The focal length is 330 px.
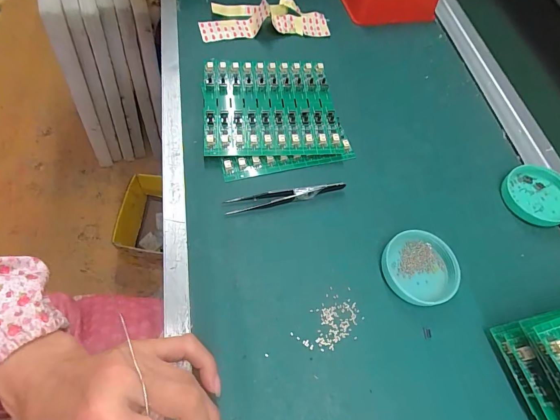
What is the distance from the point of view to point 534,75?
1.966ft

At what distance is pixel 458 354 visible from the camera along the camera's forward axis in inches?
10.47

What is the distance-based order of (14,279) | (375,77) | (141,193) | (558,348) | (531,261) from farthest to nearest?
(141,193)
(375,77)
(531,261)
(14,279)
(558,348)

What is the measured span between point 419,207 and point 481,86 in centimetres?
22.3

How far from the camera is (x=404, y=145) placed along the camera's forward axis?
0.370 m

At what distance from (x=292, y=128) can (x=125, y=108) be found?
2.785ft

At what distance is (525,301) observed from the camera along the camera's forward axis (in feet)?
0.976

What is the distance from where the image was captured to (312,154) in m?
0.334

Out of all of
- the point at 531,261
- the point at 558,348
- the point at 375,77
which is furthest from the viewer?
the point at 375,77

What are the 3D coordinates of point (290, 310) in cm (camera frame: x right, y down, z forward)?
(0.8, 8.2, 26.5)

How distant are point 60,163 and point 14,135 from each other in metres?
0.237

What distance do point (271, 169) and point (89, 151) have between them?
1.085 meters

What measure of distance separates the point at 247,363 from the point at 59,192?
1.132 meters

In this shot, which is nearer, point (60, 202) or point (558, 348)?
point (558, 348)

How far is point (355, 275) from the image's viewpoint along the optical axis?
11.33 inches

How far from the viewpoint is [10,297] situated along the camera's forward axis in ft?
0.791

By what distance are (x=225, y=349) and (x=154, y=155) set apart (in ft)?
3.468

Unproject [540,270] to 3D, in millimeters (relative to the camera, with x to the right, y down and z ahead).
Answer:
(247, 57, 313)

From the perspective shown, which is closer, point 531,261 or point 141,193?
point 531,261

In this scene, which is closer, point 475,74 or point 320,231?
point 320,231

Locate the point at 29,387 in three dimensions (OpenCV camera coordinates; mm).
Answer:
(-160, 114, 207)

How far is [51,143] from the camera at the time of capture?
3.868 ft

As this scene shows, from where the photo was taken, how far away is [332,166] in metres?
0.338
